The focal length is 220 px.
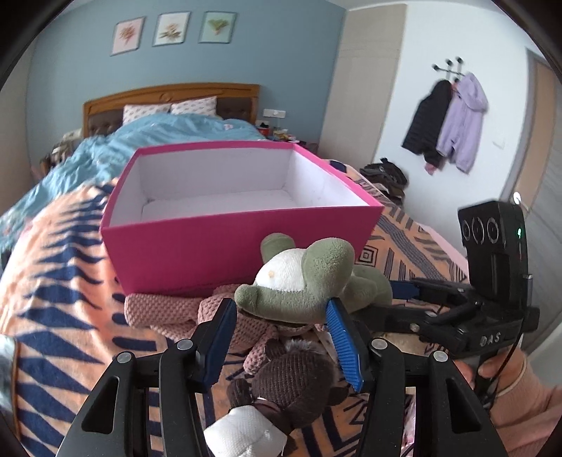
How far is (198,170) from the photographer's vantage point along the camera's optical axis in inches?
13.02

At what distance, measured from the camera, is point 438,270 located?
1.124 feet

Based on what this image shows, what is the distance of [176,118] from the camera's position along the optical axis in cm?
124.9

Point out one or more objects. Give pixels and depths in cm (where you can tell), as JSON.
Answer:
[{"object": "patterned bedspread", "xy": [56, 309]}, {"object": "open pink box", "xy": [242, 246], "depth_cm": 17.6}, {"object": "blue duvet", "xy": [148, 137], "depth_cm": 101.5}, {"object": "pink knitted toy", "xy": [165, 309], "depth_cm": 16.4}]

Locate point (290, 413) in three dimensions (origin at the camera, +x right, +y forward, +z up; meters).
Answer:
(0.005, 0.106, -0.103)

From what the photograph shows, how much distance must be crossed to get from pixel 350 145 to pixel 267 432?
2.301 metres

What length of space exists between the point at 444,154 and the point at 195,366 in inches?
62.75

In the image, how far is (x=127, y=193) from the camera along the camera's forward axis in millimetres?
215

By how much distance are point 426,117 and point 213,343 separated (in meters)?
1.766

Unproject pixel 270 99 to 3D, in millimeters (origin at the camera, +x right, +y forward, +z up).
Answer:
(-123, 1858, 1538)

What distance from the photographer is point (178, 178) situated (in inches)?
12.63

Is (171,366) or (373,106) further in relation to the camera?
(373,106)

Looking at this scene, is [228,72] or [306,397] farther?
[228,72]

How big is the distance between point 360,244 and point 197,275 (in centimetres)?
19.9

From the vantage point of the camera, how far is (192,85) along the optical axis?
1448 millimetres

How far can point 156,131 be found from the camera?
3.603 feet

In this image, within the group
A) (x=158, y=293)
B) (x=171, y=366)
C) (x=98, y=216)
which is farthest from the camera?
(x=98, y=216)

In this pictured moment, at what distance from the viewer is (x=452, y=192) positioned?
114.1cm
